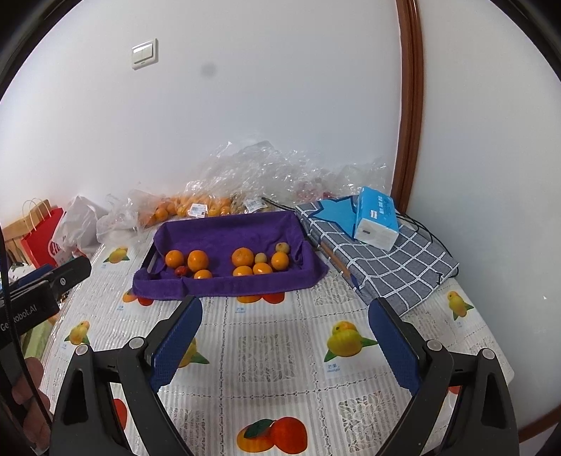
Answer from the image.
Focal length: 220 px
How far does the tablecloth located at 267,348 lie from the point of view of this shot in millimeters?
273 mm
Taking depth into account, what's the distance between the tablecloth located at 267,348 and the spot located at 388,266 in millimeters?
265 mm
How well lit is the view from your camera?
Bright and evenly lit
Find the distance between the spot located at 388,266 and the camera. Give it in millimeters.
376 mm
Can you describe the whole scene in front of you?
I'm looking at a table with a fruit-patterned covering, set against a pale wall. A divided container of round fruit sits near the back, with clear plastic bags of more orange fruit behind it and a checked dark cloth-like item and a blue and white packet to the right. Black gripper parts reach in from the bottom of the view.
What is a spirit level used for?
It is used to check whether a surface is perfectly horizontal or vertical.
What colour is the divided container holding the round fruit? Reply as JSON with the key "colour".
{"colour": "purple"}
